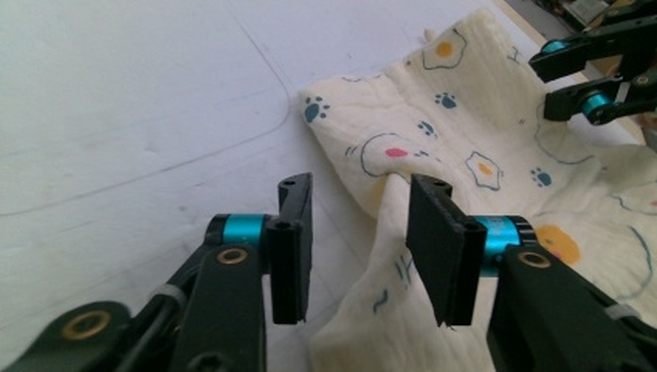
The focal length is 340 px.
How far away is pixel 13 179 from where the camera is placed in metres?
0.113

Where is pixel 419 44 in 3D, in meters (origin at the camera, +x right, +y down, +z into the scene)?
(0.072, -0.113, 0.266)

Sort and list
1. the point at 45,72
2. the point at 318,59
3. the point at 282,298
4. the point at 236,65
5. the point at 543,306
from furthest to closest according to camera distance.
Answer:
the point at 318,59 > the point at 236,65 > the point at 45,72 > the point at 282,298 > the point at 543,306

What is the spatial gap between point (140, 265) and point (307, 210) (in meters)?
0.067

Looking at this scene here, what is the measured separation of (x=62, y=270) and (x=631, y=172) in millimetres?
311

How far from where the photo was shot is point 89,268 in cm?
10.8

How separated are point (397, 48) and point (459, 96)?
6.1cm

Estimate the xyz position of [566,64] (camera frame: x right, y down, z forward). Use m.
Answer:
(0.171, -0.088, 0.240)

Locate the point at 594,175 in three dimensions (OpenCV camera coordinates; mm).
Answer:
(176, -7, 221)

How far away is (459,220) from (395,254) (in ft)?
0.135

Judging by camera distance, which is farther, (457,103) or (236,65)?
(457,103)

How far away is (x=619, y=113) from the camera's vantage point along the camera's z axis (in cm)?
20.7

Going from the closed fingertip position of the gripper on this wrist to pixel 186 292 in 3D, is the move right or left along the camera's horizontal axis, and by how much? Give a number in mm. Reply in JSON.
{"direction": "left", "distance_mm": 38}

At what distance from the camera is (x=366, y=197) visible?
152mm

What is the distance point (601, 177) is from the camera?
22.3cm

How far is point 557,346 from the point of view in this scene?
1.95 inches

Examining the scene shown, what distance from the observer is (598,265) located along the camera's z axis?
177 mm

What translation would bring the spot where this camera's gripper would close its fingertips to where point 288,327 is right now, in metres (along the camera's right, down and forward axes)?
(-0.024, 0.043, 0.007)

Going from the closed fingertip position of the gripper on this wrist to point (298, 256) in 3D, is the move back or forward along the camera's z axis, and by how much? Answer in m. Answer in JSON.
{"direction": "back", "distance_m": 0.039}

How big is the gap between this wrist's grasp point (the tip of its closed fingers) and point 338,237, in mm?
38

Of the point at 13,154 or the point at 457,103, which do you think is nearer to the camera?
the point at 13,154

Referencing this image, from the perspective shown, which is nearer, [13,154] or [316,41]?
[13,154]

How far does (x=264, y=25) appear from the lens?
205 mm

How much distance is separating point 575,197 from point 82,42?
284 millimetres

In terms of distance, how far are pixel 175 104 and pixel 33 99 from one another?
0.050 meters

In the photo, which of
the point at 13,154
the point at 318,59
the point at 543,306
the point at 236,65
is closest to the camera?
the point at 543,306

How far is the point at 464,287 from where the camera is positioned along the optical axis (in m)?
0.075
